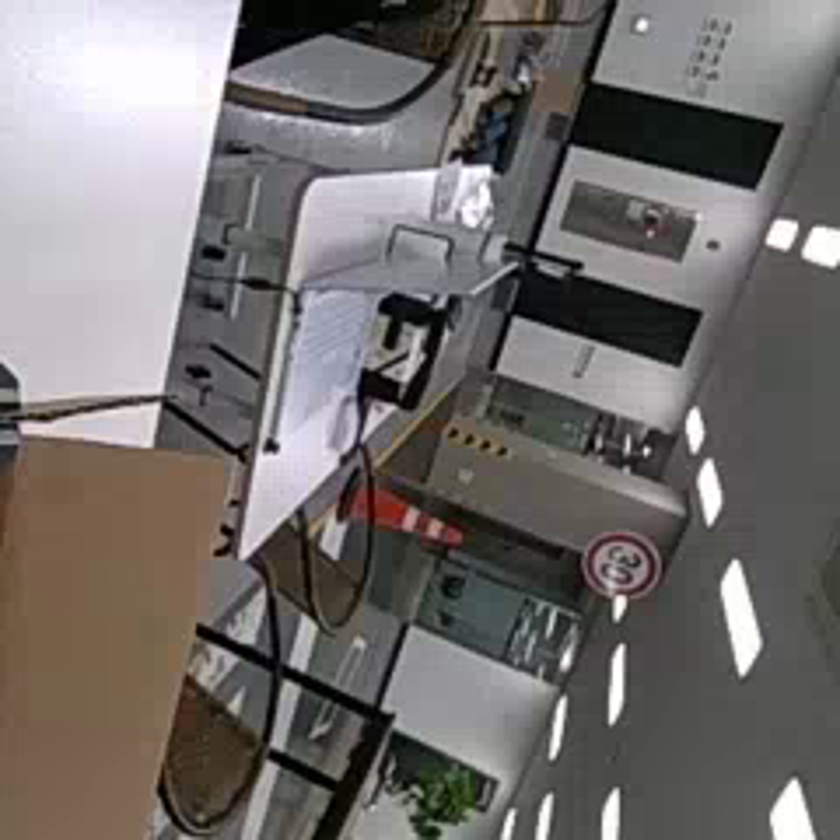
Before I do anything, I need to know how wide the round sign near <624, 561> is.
~1.5 feet

